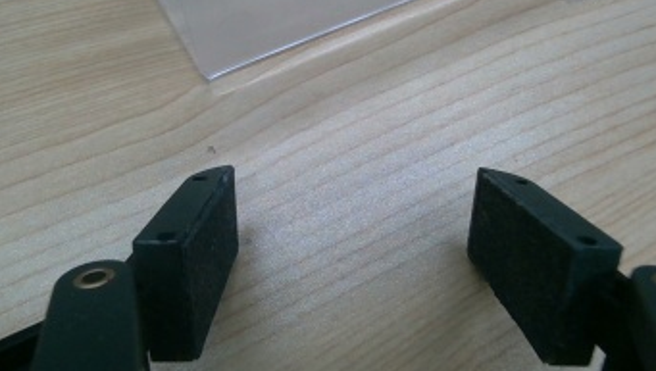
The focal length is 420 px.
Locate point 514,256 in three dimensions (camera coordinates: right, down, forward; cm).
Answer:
(3.4, 1.3, 7.7)

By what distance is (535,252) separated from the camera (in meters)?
0.07

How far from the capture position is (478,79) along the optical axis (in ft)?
0.45

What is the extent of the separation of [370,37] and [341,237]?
0.07 metres

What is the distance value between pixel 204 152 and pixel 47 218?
46 millimetres

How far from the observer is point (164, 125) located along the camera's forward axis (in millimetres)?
125

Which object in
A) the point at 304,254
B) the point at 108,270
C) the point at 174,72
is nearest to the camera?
the point at 108,270

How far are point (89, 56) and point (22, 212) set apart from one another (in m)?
0.06

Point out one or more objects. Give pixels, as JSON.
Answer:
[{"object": "clear tray", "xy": [291, 2]}]

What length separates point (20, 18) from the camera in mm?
146

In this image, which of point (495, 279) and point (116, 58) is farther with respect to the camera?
point (116, 58)

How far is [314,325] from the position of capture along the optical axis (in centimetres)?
9.9

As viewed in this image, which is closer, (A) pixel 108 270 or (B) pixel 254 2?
(A) pixel 108 270

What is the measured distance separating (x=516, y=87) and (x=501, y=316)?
7.5 centimetres

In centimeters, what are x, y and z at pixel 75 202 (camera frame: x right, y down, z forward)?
(-7.0, 0.5, 11.2)

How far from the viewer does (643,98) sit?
13.5 centimetres

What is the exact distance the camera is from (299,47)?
14.2 cm

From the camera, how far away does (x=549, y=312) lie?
6.9cm
